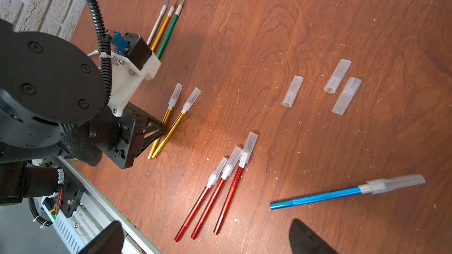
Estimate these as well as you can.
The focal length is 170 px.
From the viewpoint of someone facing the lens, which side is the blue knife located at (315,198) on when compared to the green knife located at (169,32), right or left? left
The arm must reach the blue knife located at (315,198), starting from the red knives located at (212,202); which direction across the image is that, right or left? right
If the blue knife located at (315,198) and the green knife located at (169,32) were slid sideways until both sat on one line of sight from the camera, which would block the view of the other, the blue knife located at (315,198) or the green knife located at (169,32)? the blue knife
